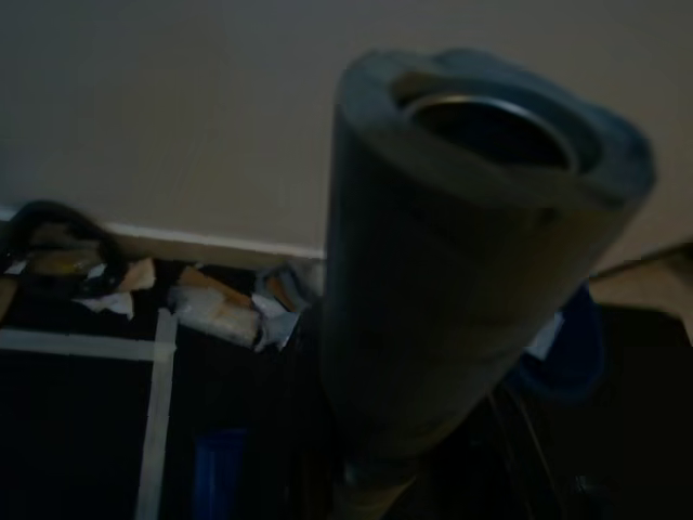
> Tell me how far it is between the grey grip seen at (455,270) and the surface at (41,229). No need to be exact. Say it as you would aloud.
Sixty-eight centimetres
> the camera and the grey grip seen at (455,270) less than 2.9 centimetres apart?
No
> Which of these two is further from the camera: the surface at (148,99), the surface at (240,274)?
The surface at (240,274)
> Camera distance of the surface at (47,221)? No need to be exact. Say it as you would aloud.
Fifty-seven centimetres
